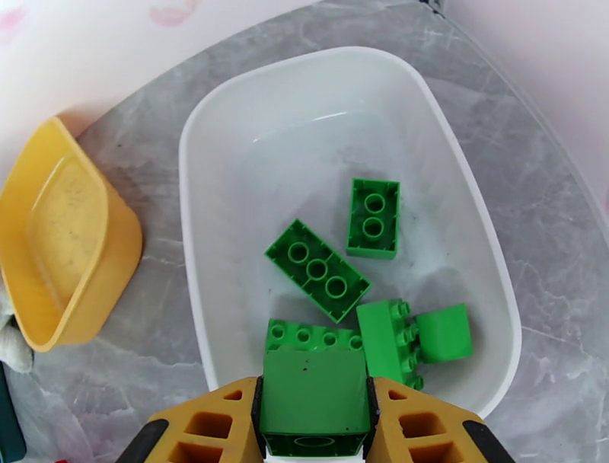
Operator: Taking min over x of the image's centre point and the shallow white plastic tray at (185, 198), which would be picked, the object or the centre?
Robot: the object
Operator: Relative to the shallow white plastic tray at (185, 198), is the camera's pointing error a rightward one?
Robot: yes
